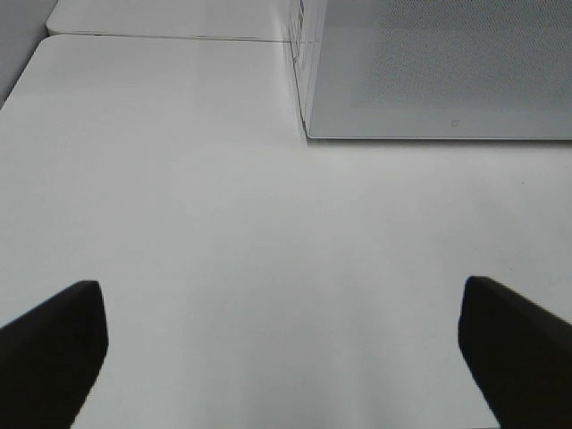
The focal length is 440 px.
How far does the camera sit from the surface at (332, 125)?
474 mm or so.
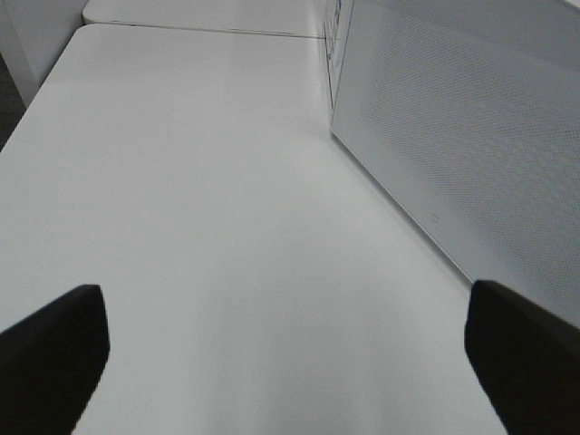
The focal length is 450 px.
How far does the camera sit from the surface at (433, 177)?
400 mm or so.
